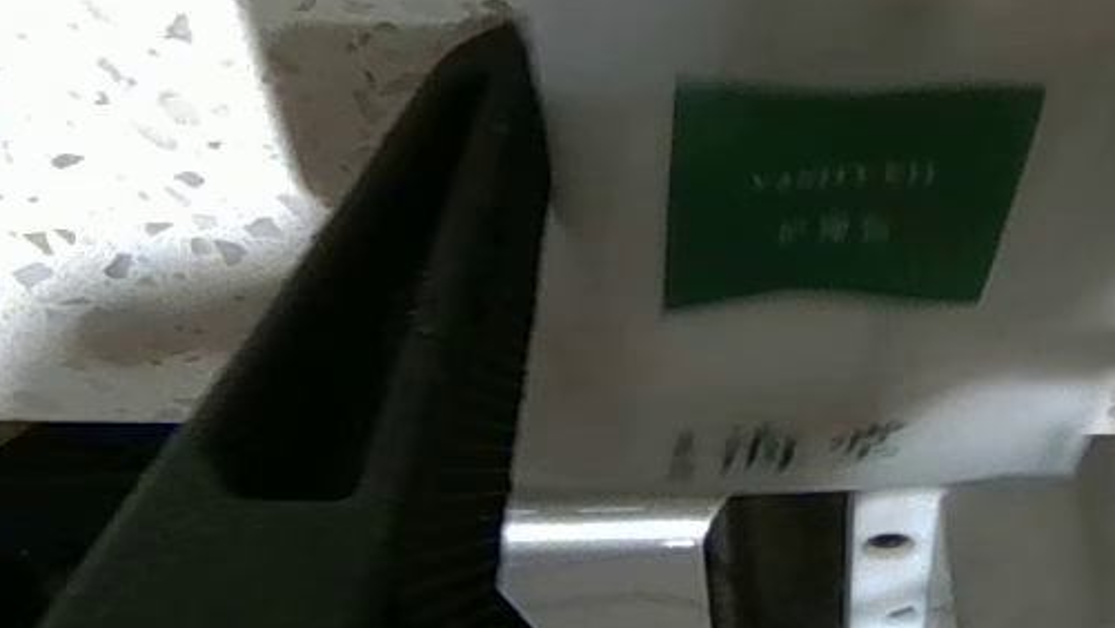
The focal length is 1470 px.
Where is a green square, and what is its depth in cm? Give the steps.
Pixel: (844, 192)
Edge pixels: (667, 196), (1010, 201)
Size in the image = sqrt((1010 - 667)**2 + (201 - 196)**2) = 343 px
Physical size ~ 3.2 cm
Distance = focal length * physical size / size in the image = 1470 * 3.2 / 343 = 13.7 cm
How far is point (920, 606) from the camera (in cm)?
34.3
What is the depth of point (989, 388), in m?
0.161
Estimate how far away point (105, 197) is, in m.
0.141
